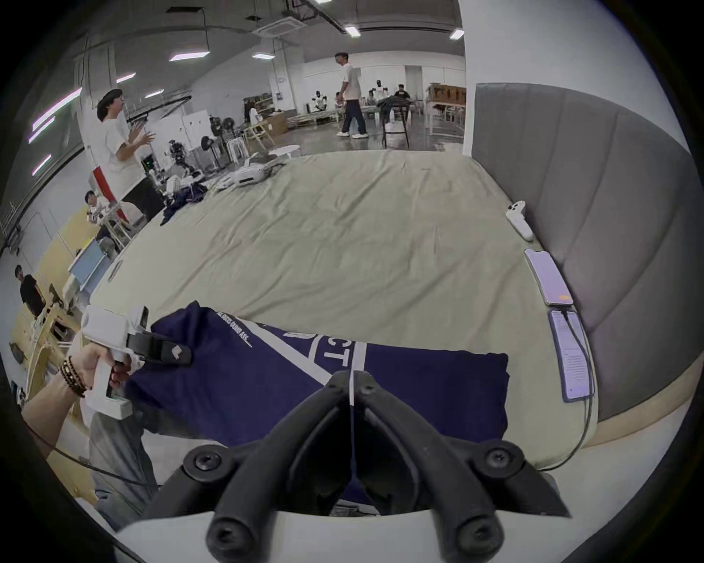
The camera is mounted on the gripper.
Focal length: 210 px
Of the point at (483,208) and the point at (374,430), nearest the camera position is the point at (374,430).
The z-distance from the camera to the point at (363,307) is 31.6 cm.
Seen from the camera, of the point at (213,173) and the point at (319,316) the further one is the point at (213,173).
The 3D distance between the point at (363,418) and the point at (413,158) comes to 94.2 cm.
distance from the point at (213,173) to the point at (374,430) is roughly 506.0 cm
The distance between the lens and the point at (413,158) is 76.7 cm.
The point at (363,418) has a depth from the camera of 7.6 cm.
